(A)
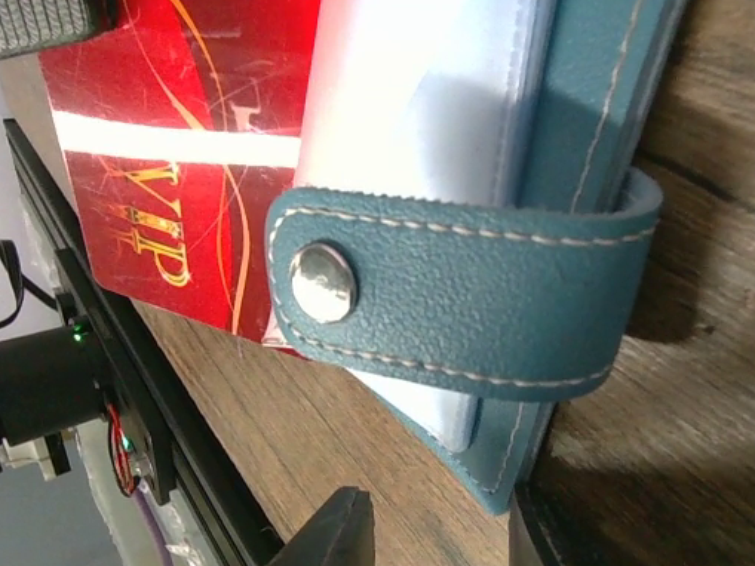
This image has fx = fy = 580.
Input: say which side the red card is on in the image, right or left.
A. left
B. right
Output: A.
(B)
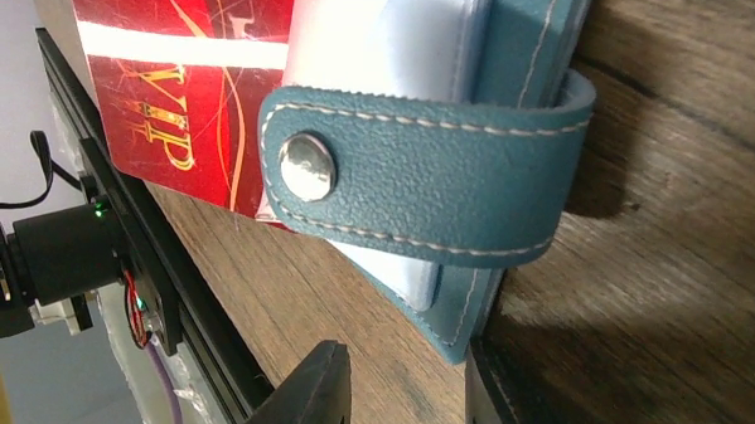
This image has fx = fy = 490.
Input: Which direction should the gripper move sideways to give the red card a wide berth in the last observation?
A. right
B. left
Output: A.
